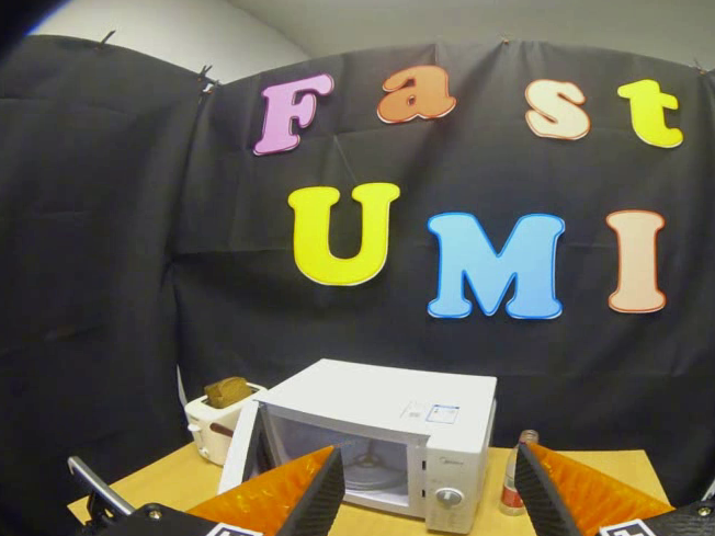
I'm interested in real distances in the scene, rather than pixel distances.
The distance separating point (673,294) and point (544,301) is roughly 14 inches.
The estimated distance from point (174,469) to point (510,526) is 30 inches.
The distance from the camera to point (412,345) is 36 inches.
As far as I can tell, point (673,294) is 24 inches from the camera.
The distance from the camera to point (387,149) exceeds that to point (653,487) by 22 inches.
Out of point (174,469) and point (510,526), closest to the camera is point (510,526).
